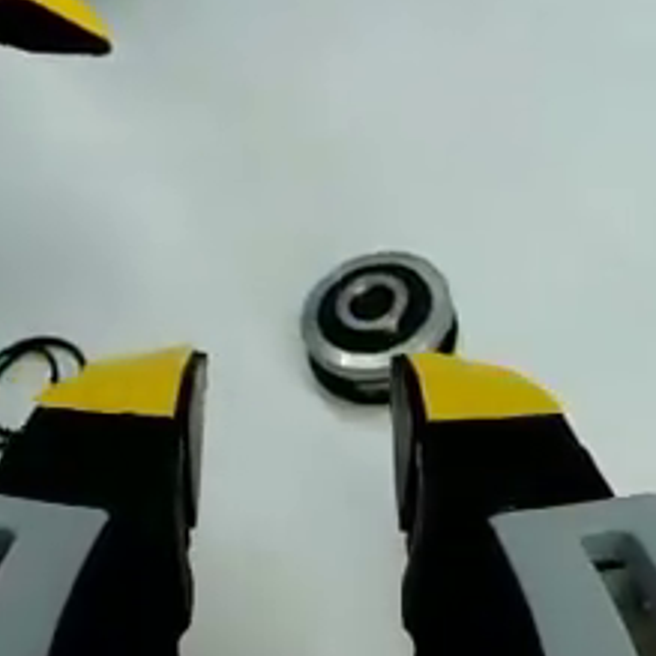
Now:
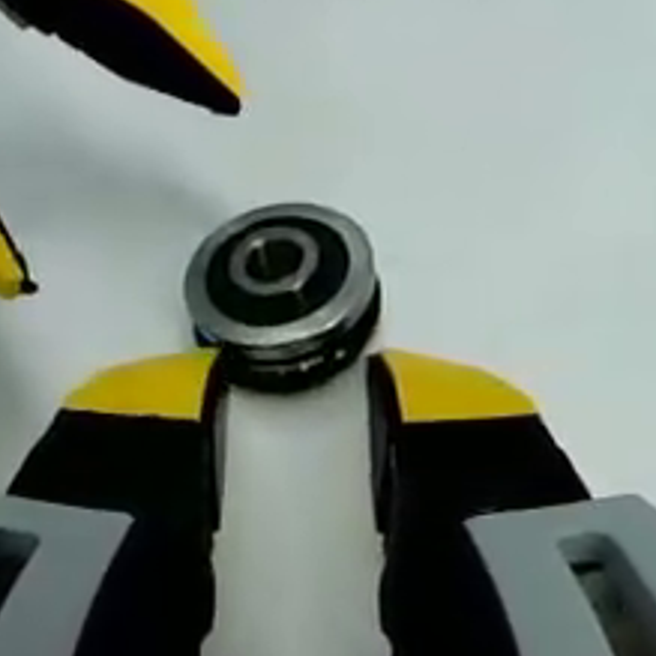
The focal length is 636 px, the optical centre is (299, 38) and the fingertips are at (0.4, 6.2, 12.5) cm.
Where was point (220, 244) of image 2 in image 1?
[326, 290]
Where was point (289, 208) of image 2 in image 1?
[377, 257]
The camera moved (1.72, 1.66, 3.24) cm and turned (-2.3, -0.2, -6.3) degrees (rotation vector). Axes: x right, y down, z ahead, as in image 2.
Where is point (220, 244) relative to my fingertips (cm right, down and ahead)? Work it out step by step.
In image 1: (326, 290)
Lens distortion: large, but it mostly cancels out here
Corrected for the turn = (326, 290) rotated by (2.3, 0.2, 6.3) degrees = (302, 263)
Parallax in x = 302 - 220 = 82 px
Pixels from centre = 302 - 299 = 3 px
Depth = (focal length * move right - pixels from centre * move ahead) / parallax = (636 * 1.72 - 3 * 3.24) / 82 = (1093.92 - 9.72) / 82 = 1084.2 / 82 = 13.2 cm
Right of the camera = (x - centre x) * depth / focal length = (220 - 299) * 13.2 / 636 = -1.6 cm
Down from the camera = (y - centre y) * depth / focal length = (244 - 38) * 13.2 / 636 = 4.3 cm
Offset = (right, down, depth) - fingertips = (-1.6, 4.3, 13.2) - (0.4, 6.2, 12.5) = (-2.0, -1.9, 0.7) cm
Between the fingers? maybe
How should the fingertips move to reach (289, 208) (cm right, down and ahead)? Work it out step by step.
In image 1: (377, 257)
Lens distortion: small
Corrected for the turn = (377, 257) rotated by (2.3, 0.2, 6.3) degrees = (355, 236)
Parallax in x = 355 - 289 = 66 px
Pixels from centre = 355 - 299 = 56 px
Depth = (focal length * move right - pixels from centre * move ahead) / parallax = (636 * 1.72 - 56 * 3.24) / 66 = (1093.92 - 181.44) / 66 = 912.48 / 66 = 13.8 cm
Right of the camera = (x - centre x) * depth / focal length = (289 - 299) * 13.8 / 636 = -0.2 cm
Down from the camera = (y - centre y) * depth / focal length = (208 - 38) * 13.8 / 636 = 3.7 cm
Offset = (right, down, depth) - fingertips = (-0.2, 3.7, 13.8) - (0.4, 6.2, 12.5) = (-0.6, -2.5, 1.3) cm
Between the fingers? no
